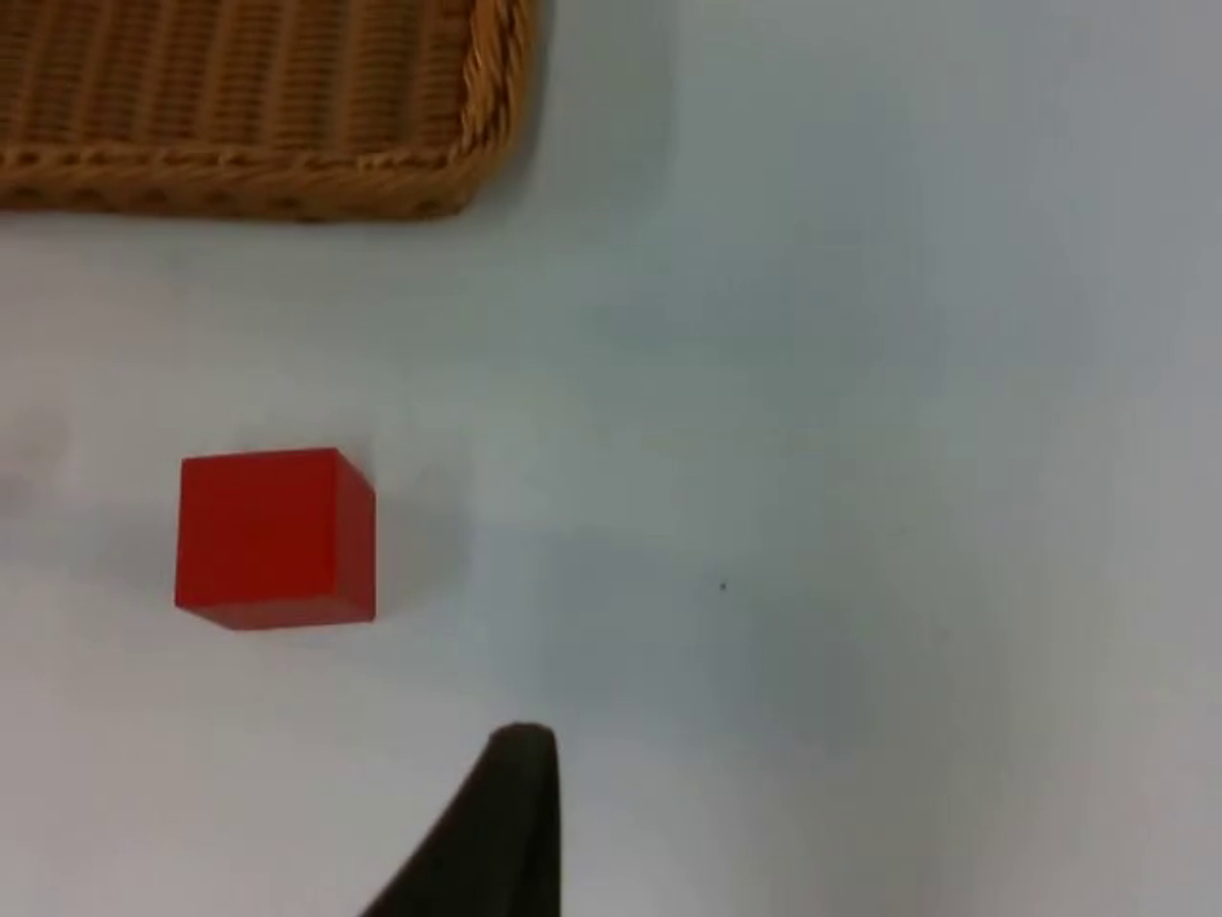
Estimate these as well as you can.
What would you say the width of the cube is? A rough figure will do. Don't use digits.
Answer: Sixty-four millimetres
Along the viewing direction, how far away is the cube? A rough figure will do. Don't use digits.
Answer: Three hundred sixty millimetres
